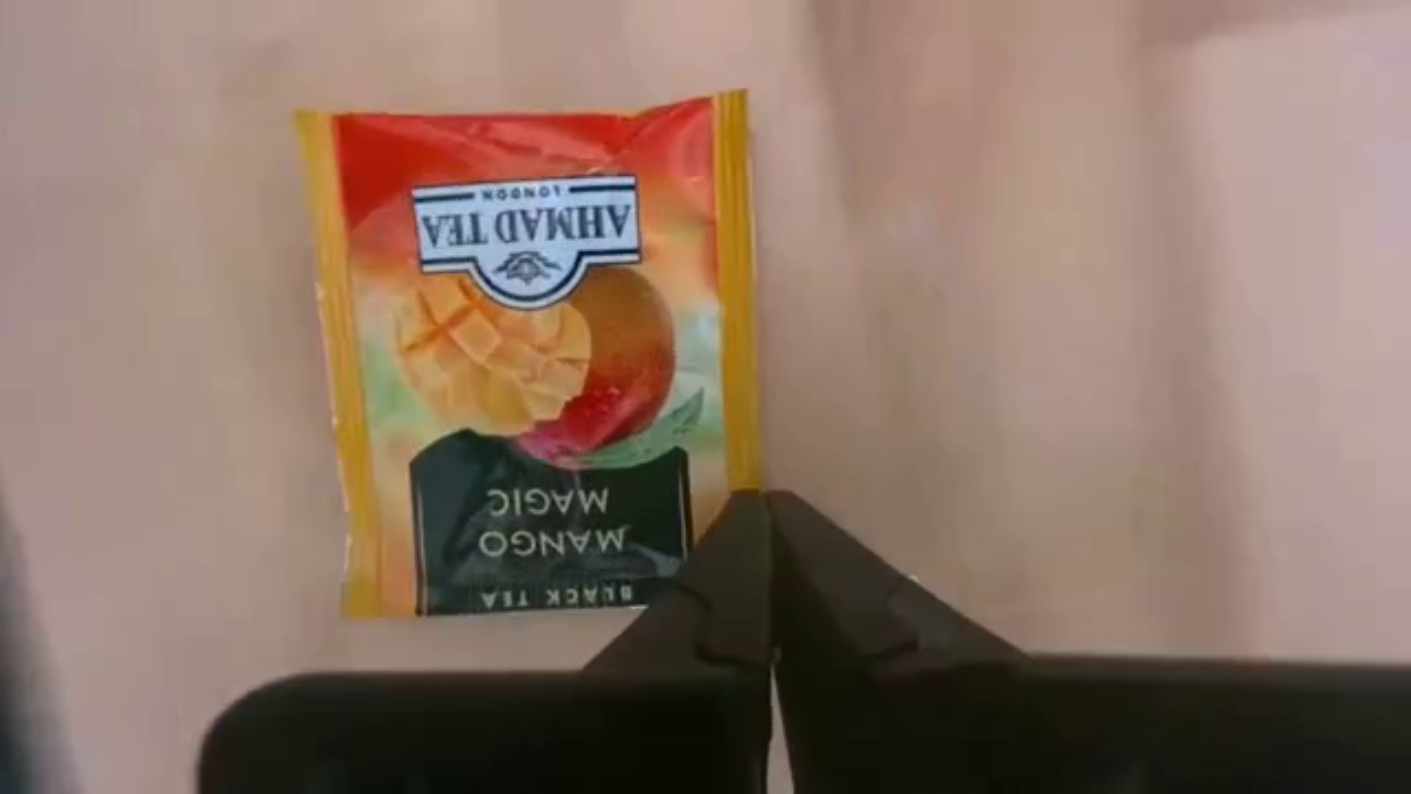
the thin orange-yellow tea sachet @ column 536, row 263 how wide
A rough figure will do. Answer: 6cm
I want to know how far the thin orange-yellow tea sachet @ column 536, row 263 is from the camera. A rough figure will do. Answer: 10cm
